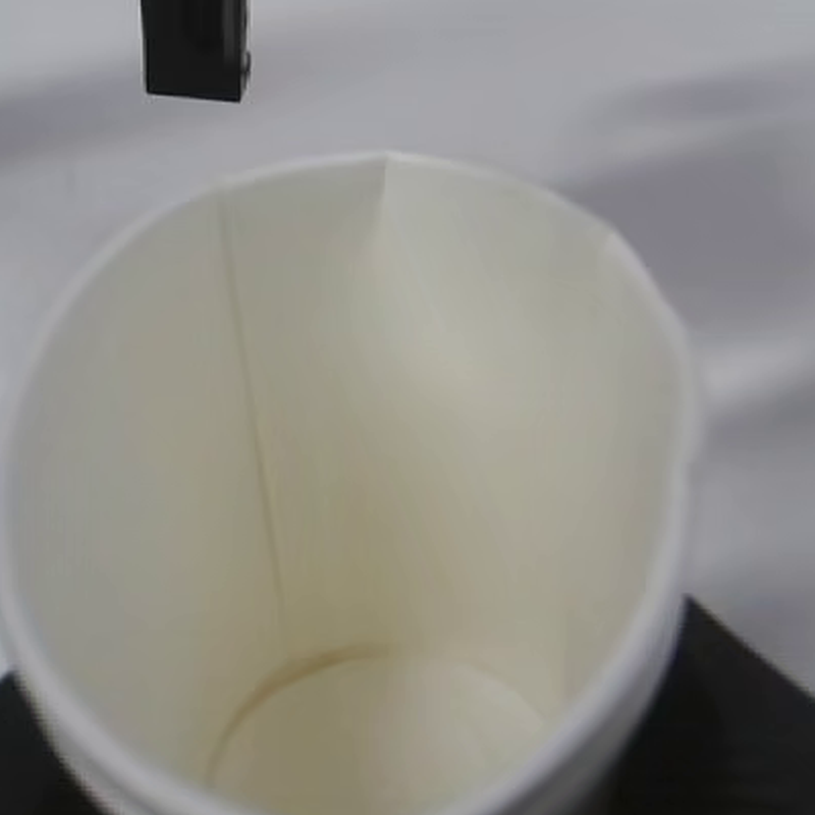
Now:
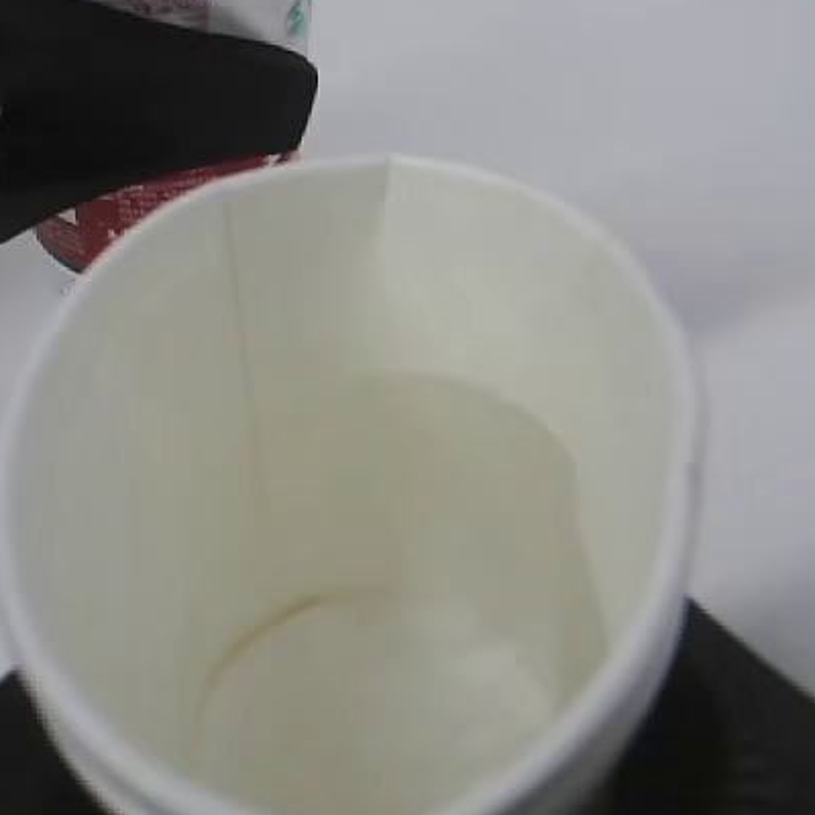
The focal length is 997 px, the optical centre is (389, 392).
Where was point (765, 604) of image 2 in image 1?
out of view
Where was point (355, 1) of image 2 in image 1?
out of view
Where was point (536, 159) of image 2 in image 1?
[723, 68]
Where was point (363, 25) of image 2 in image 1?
out of view
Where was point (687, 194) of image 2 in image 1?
out of view
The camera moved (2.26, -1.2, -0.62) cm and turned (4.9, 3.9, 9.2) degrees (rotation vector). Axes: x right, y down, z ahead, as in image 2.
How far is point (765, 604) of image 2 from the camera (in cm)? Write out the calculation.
Match in image 1: out of view, so can't triangulate
Depth ≈ 23.8 cm
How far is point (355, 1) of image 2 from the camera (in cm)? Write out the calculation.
Match in image 1: out of view, so can't triangulate
Depth ≈ 59.8 cm
